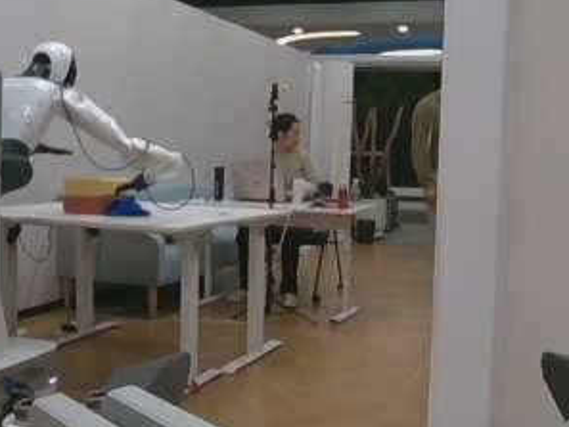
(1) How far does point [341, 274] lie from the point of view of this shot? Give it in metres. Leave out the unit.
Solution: 5.20
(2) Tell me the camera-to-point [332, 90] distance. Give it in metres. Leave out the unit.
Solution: 6.40
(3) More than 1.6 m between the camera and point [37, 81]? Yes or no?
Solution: yes
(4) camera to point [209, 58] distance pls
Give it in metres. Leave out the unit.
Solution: 6.19
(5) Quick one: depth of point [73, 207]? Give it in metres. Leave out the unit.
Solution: 3.30
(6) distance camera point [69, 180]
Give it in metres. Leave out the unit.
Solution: 3.34
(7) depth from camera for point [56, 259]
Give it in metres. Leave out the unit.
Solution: 4.67
